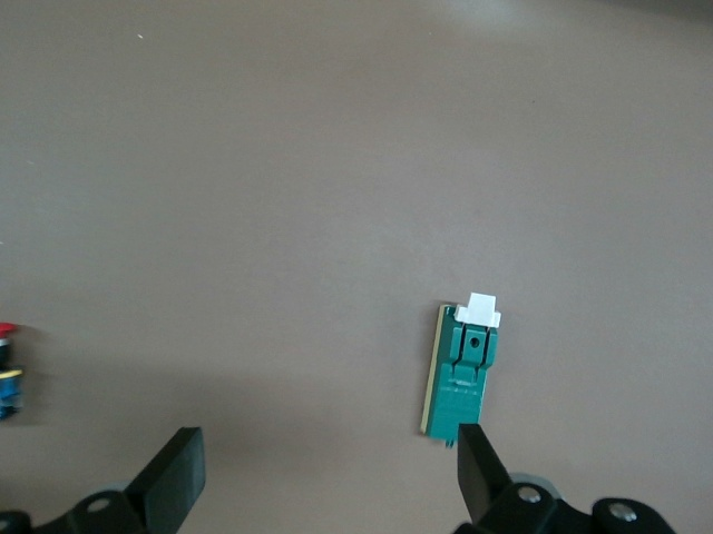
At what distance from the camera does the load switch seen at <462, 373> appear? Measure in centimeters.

37.5

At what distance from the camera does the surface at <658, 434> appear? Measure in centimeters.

42.8

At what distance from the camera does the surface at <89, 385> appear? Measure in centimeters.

37.0

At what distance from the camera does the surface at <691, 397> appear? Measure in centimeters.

43.5

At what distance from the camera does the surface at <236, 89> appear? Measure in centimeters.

40.5

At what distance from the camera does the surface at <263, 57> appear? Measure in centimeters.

41.0

